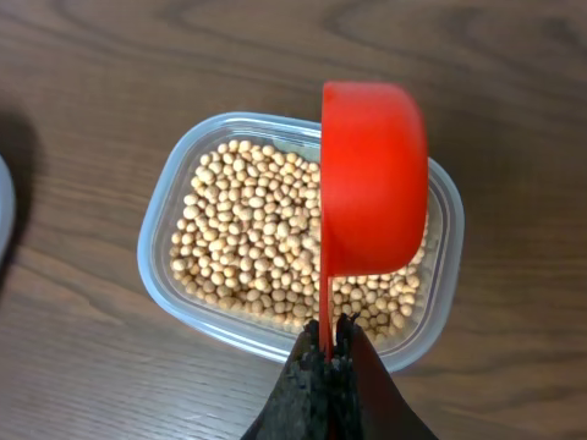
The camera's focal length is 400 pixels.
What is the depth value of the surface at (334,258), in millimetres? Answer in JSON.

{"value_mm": 104}

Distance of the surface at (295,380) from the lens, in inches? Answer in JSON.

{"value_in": 2.9}

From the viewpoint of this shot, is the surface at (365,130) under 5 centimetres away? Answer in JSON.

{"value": false}

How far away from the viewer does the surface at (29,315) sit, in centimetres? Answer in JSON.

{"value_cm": 29.1}

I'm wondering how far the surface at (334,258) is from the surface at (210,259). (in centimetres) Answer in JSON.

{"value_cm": 13.2}

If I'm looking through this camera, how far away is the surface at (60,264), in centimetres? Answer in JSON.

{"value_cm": 29.6}

